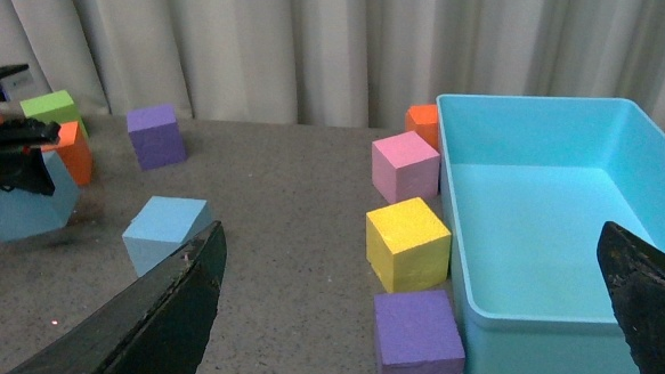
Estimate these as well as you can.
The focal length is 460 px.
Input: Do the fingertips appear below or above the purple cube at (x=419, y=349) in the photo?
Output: Above.
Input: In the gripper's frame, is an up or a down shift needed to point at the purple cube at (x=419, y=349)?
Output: Down.
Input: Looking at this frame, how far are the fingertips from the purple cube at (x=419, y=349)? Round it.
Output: ~25 cm.
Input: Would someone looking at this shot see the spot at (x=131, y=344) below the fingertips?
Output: Yes.
